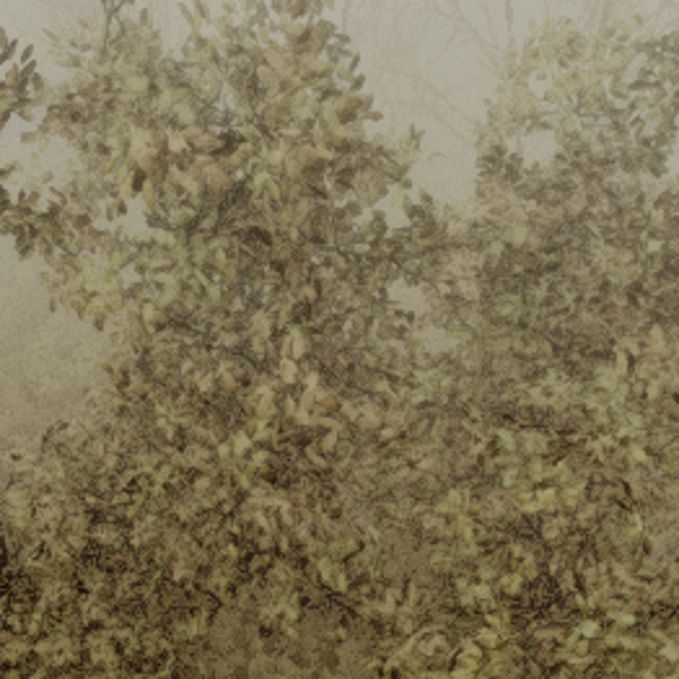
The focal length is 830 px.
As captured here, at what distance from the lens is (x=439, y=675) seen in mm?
6622

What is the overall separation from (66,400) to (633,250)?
9541 millimetres

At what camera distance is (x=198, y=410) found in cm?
683

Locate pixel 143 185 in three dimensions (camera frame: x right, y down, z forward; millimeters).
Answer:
(-1232, -929, 5127)

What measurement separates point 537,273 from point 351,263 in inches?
58.9

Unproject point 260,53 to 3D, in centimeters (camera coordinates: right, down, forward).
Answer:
(-57, -181, 566)

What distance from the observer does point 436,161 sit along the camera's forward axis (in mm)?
23195

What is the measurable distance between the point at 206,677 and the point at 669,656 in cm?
539

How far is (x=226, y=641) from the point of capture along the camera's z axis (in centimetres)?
941

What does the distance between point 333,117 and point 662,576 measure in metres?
3.69

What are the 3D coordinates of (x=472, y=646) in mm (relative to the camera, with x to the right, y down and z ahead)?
(816, 1984, 5374)

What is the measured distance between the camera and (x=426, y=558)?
29.0 feet

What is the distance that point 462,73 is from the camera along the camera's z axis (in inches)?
1192

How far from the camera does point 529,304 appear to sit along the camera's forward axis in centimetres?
716

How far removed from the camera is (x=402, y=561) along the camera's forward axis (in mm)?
8880

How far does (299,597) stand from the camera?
24.5ft
